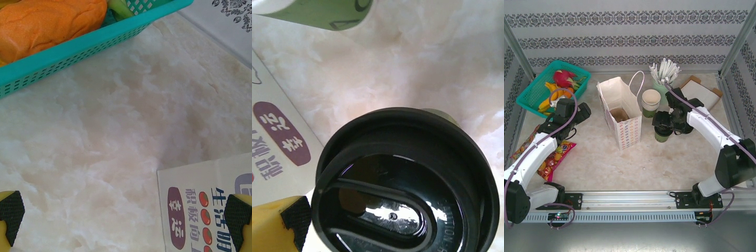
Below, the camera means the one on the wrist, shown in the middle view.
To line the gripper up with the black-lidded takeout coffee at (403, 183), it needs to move 0.3 centimeters left.
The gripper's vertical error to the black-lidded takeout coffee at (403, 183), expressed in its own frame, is 1.1 centimeters up.
